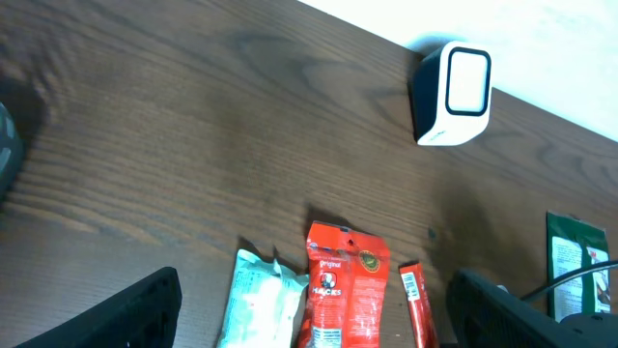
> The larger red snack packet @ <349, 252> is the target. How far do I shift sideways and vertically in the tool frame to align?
Right: 0.043 m, down: 0.163 m.
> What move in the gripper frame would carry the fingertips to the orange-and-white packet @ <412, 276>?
Right: 0.132 m, down: 0.226 m, forward: 0.236 m.
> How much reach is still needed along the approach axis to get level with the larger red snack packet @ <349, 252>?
0.208 m.
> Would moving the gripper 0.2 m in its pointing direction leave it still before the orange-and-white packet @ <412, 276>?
Yes.
